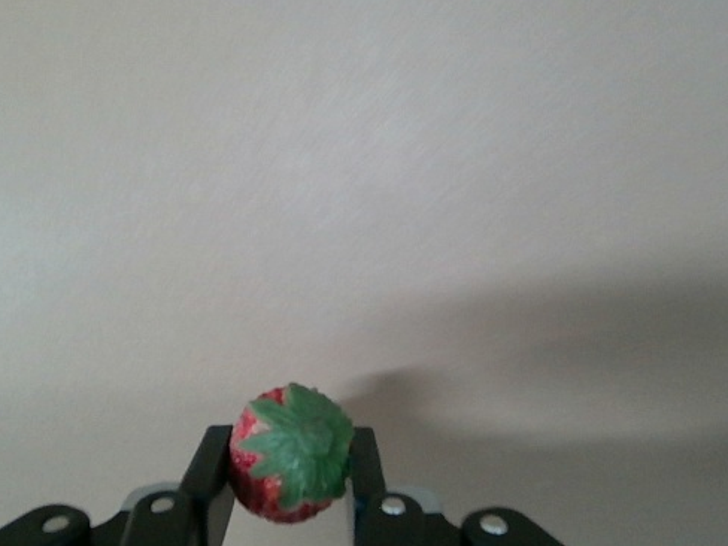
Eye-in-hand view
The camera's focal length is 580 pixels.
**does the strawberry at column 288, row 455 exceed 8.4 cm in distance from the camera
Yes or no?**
Yes.

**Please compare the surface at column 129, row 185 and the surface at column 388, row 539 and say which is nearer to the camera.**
The surface at column 388, row 539.

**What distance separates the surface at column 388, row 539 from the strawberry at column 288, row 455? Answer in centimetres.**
About 3.9 cm.

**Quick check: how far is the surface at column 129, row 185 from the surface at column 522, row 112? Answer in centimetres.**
About 14.9 cm.

